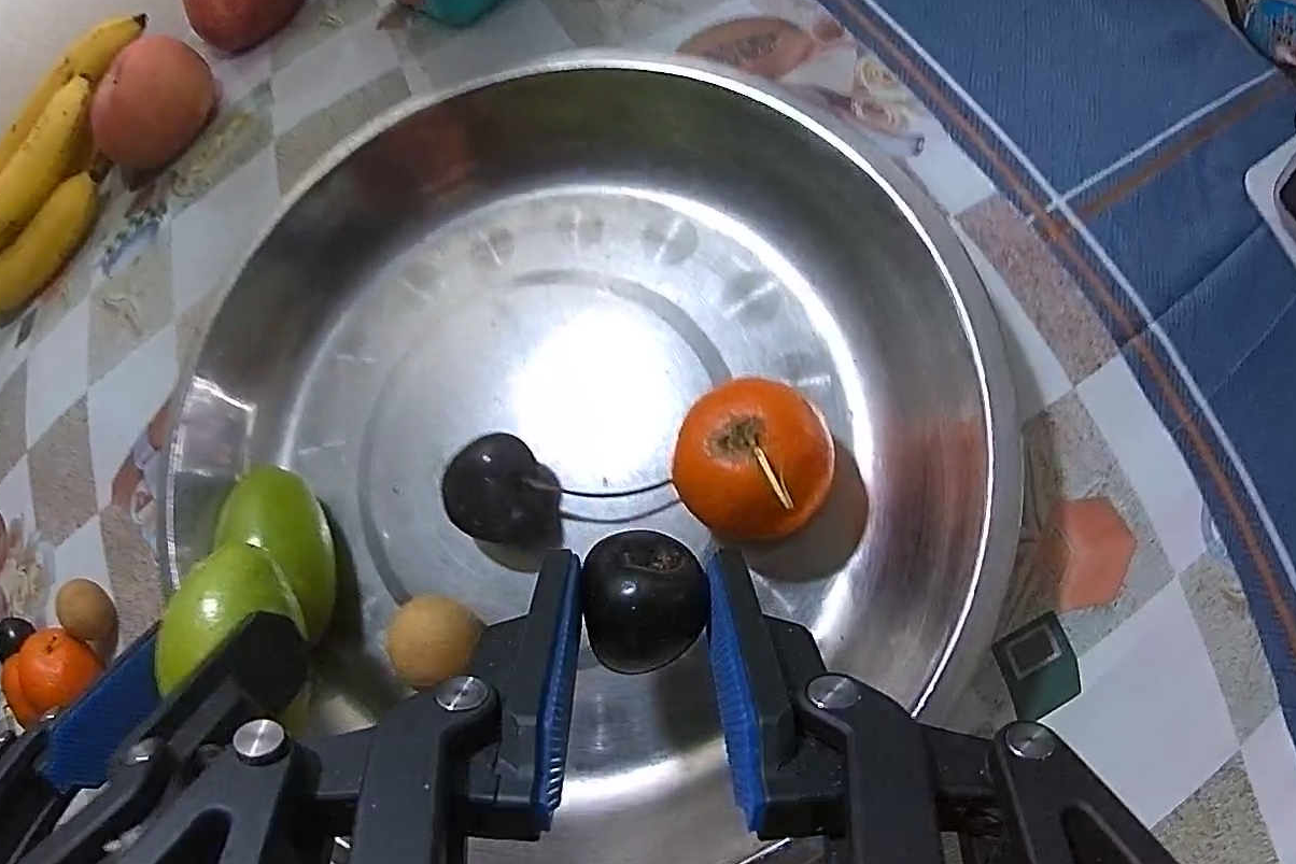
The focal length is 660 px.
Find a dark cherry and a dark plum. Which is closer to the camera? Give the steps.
Dark cherry: at (494, 490), depth ≈ 15.6 cm
Dark plum: at (645, 613), depth ≈ 11.2 cm
Compare the depths: 11.2 < 15.6
Closer: dark plum
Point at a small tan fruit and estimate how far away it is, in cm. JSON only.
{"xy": [430, 637], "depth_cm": 14.6}
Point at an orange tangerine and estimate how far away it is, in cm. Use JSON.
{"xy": [752, 457], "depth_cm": 13.4}
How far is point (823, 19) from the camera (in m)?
0.21
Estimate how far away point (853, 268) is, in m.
0.16
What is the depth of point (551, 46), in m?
0.23
